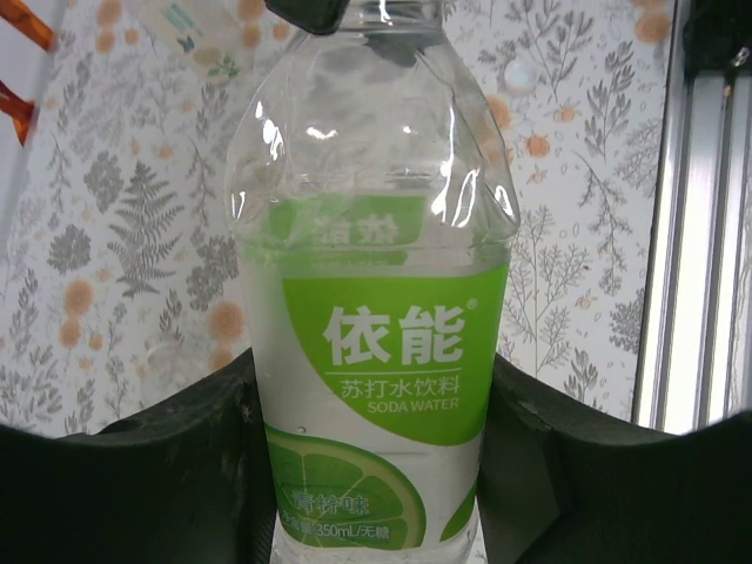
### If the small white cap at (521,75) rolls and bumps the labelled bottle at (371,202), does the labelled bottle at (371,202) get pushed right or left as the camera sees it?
left

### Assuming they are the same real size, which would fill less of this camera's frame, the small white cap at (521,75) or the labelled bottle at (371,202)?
the small white cap

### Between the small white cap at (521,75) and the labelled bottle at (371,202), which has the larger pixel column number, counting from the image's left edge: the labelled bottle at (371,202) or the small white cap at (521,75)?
the small white cap

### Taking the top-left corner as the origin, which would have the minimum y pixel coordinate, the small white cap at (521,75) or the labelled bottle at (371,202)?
the small white cap

